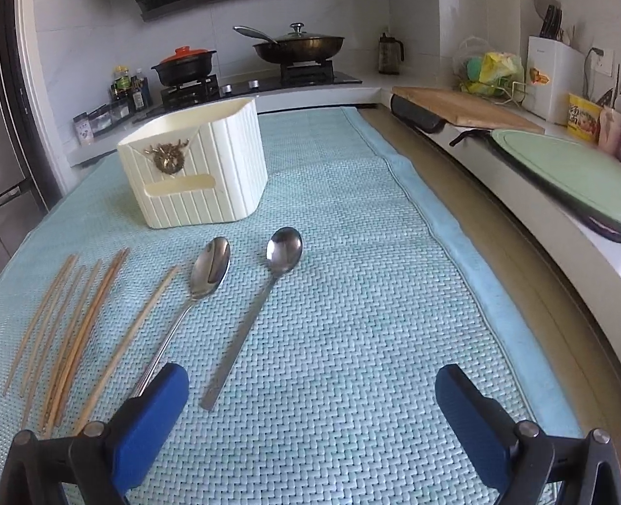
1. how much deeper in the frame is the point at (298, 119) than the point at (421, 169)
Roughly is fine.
It's 0.26 meters deeper.
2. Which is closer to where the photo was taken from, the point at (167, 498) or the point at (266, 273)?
It looks like the point at (167, 498) is nearer.
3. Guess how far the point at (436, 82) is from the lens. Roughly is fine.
0.81 meters, roughly.
